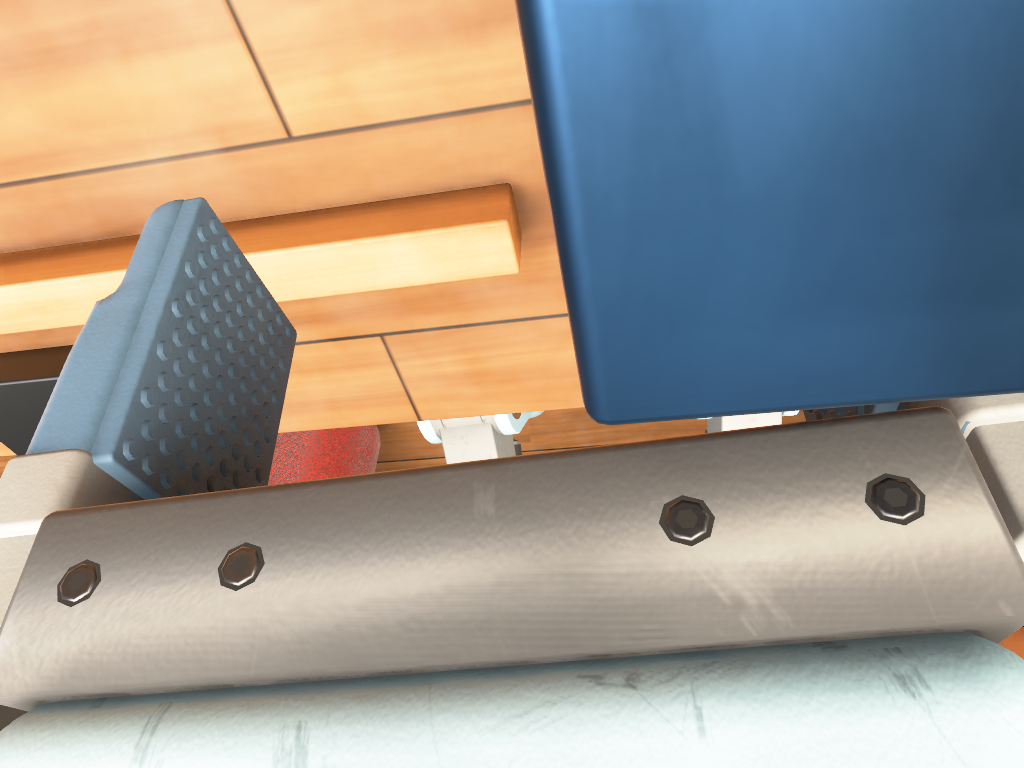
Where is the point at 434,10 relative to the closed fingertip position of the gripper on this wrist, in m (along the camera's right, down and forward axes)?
(-0.026, -0.111, 0.131)

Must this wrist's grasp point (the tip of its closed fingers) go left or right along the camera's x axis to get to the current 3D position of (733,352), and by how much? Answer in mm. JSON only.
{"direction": "right", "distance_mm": 18}

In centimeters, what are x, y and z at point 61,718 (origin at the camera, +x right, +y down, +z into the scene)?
(-4.1, 3.1, 6.4)

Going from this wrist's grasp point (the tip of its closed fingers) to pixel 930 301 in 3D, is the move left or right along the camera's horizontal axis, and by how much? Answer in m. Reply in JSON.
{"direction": "right", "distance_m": 0.029}

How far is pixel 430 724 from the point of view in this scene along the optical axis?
5.6 centimetres

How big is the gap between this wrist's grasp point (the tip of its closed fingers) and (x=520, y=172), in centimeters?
19.2

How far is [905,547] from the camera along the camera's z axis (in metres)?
0.06

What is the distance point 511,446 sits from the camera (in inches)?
36.93

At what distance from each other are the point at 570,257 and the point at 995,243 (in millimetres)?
24

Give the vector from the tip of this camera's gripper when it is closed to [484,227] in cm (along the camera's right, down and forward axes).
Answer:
(-0.9, -3.8, 16.7)

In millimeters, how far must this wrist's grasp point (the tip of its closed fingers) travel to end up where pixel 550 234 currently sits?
210

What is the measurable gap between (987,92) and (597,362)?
0.086ft

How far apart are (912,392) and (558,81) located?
0.113ft

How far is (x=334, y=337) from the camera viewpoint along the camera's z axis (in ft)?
1.29

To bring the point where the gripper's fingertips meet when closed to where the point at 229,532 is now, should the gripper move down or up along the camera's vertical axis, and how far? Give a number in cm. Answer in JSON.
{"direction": "down", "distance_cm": 4.3}

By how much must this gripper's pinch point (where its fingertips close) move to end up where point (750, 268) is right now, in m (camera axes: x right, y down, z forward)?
(0.017, 0.021, -0.086)

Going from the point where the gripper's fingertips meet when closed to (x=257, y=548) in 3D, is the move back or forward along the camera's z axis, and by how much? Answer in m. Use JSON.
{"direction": "back", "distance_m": 0.059}

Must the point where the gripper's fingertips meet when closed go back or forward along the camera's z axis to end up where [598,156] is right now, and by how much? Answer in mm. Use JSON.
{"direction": "back", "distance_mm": 91}

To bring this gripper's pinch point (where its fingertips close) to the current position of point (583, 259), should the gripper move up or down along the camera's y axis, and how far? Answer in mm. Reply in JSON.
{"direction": "down", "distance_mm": 21}

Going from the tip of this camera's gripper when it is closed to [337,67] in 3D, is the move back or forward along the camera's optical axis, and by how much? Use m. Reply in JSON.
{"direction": "forward", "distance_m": 0.148}
